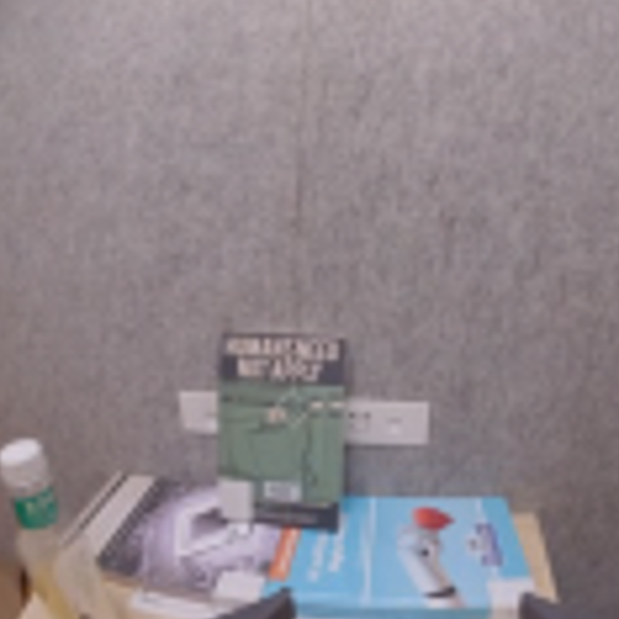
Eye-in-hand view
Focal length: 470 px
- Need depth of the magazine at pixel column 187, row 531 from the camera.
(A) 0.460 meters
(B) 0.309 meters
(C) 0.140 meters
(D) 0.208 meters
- A
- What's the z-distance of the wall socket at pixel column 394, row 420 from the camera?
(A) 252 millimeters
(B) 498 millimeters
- B
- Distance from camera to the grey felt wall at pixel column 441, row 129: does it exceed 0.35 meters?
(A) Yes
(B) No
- A
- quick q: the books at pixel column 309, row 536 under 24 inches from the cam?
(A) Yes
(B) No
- A
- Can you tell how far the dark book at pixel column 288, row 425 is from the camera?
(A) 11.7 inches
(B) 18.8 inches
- B
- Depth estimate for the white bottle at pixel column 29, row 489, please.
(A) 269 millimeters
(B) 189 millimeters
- A
